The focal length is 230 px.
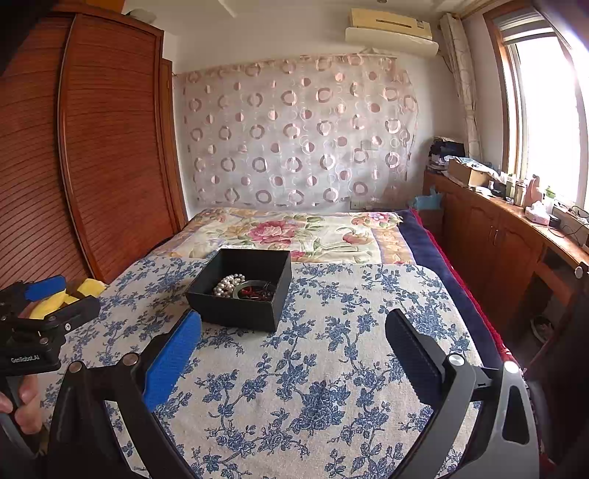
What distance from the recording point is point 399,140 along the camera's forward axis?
176.5 cm

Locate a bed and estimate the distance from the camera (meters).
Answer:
(331, 368), 0.235 meters

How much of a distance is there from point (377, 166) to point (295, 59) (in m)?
1.282

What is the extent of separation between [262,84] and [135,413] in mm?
2275

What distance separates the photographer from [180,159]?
206.7 centimetres

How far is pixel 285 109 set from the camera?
1.787 meters

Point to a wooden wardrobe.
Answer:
(91, 148)

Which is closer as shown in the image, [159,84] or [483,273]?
[159,84]

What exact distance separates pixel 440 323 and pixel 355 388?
16.7 centimetres

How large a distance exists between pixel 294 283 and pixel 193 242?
2.958 feet

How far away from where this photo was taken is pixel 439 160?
5.381ft

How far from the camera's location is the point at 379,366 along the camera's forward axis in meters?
0.228

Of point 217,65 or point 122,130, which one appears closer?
point 122,130

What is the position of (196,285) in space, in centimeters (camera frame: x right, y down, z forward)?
(-14.4, 5.4, 31.3)

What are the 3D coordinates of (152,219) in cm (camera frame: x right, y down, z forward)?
(-82.4, -17.1, 114.1)

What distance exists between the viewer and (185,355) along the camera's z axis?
8.6 centimetres

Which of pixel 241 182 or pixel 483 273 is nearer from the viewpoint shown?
pixel 483 273

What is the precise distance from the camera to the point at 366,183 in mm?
2009

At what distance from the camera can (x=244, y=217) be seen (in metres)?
1.474
